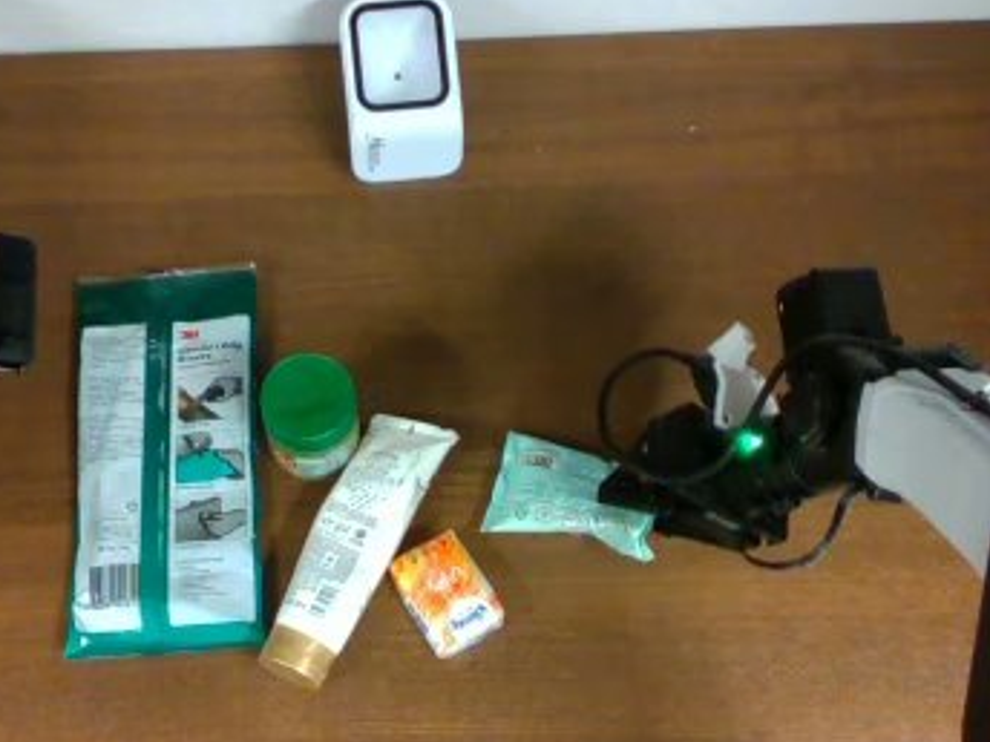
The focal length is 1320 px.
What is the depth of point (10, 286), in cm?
64.3
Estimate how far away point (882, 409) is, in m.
0.65
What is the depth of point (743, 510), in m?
0.82
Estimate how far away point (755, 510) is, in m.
0.82
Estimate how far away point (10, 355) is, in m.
0.66
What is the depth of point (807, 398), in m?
0.71
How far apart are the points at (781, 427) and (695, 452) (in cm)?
5.4
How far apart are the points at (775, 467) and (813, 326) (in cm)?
8.7
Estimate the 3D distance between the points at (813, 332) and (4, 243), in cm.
46.2
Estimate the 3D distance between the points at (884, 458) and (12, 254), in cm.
44.3
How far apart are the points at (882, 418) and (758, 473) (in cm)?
15.0
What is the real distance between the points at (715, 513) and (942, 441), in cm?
23.6
